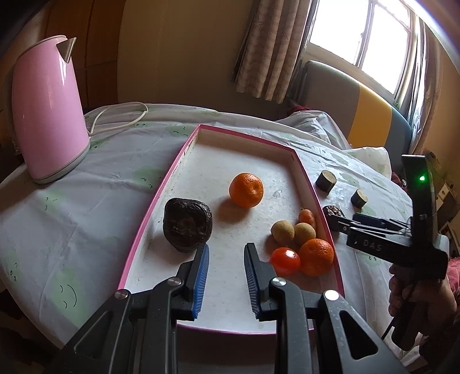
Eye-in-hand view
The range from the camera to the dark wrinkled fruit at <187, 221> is 6.0 inches.
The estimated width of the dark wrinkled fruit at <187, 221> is 1.7 inches.
